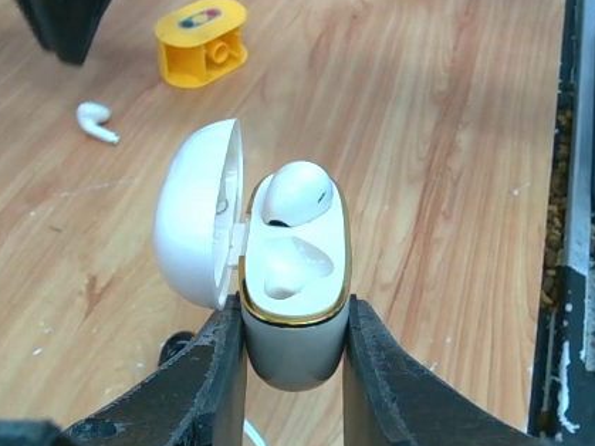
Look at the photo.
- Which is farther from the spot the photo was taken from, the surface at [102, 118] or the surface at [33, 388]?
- The surface at [102, 118]
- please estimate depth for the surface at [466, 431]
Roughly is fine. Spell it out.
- Seven centimetres
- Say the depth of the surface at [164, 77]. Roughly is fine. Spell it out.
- Thirty-nine centimetres
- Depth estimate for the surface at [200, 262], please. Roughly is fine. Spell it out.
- Eleven centimetres
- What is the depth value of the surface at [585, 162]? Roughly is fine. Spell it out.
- Thirty-seven centimetres
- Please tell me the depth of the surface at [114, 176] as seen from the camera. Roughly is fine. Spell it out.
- Thirty-four centimetres
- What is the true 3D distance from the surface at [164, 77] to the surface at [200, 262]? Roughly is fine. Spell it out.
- Thirty-one centimetres
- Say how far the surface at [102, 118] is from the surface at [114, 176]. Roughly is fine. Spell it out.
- Four centimetres
